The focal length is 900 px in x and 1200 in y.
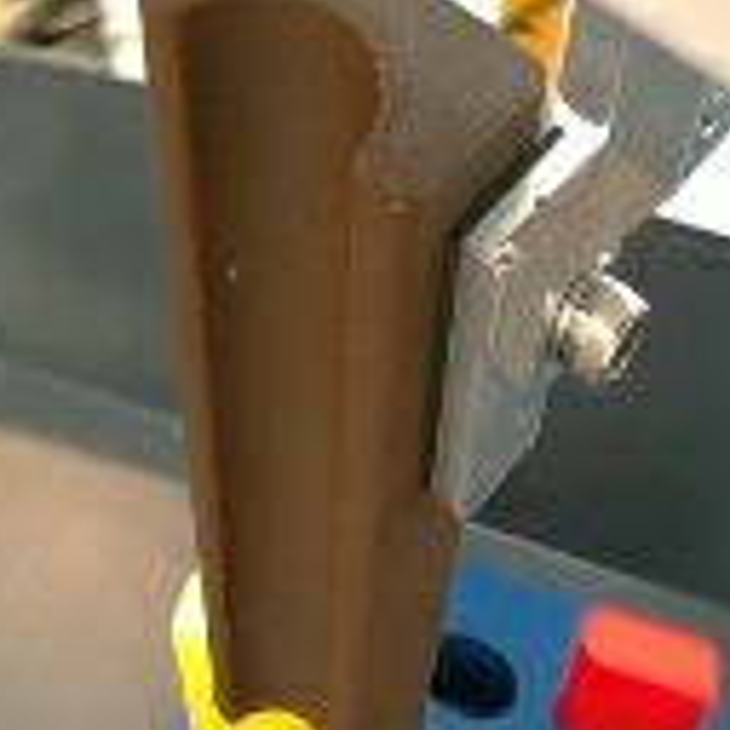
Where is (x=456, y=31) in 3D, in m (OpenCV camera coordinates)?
(0.011, -0.030, 0.116)

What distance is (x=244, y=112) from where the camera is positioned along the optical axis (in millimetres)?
125

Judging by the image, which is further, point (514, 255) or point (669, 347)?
point (669, 347)

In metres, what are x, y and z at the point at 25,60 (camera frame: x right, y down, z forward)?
(-0.172, -0.115, 0.459)

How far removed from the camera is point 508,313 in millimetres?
110

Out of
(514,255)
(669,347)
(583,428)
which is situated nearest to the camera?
(514,255)

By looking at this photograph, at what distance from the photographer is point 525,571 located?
0.483 meters

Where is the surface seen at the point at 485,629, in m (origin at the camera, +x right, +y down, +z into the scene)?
(0.056, 0.093, 0.414)

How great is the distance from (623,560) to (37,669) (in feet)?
1.028

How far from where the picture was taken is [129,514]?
0.502m

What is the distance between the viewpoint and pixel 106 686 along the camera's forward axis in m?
0.445

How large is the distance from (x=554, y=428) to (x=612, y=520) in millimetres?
51

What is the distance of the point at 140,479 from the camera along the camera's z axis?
1.690ft

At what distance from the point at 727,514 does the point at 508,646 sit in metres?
0.131

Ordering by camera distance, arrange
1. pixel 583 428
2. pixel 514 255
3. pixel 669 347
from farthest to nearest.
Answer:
1. pixel 583 428
2. pixel 669 347
3. pixel 514 255

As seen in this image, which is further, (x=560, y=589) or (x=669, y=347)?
(x=560, y=589)

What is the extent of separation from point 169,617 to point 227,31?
0.384 m

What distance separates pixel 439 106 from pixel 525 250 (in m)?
0.016

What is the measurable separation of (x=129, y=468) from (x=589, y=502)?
260mm

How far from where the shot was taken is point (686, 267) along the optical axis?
41.4cm

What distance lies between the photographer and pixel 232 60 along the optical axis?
121 mm

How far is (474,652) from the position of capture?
41.7 cm

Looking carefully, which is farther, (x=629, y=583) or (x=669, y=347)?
(x=629, y=583)
